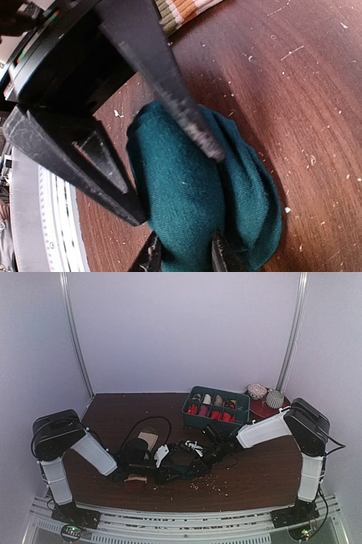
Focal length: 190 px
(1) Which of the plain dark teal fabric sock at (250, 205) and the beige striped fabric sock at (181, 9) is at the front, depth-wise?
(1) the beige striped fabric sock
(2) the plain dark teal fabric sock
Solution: 2
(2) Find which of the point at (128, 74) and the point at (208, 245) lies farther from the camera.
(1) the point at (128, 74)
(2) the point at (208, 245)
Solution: 1
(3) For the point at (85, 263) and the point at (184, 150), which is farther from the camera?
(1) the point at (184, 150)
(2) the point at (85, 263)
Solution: 2
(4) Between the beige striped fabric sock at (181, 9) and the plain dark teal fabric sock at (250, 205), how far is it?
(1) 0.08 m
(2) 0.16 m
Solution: 2
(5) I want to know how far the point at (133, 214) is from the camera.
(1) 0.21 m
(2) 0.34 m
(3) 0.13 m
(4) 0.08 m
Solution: 4
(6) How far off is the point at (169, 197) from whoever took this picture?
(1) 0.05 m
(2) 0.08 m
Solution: 2
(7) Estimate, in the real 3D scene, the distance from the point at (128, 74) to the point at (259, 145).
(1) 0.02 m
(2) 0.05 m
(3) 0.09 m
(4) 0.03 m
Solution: 3
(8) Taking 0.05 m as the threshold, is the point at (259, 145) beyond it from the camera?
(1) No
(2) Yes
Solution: 2
